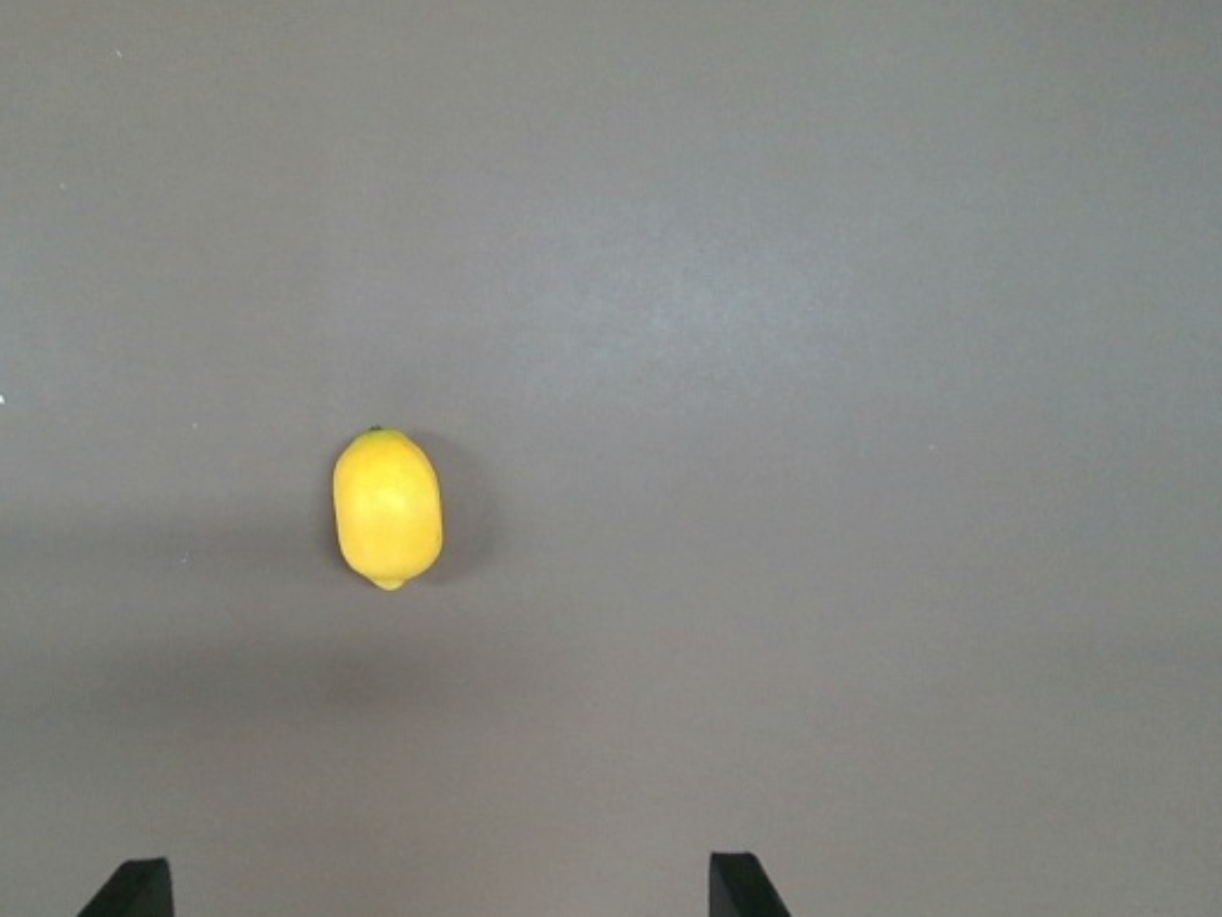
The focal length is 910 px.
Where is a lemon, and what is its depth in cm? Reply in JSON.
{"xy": [388, 511], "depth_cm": 50.2}
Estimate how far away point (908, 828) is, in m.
0.587
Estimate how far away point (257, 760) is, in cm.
58.6
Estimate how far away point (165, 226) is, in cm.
53.5
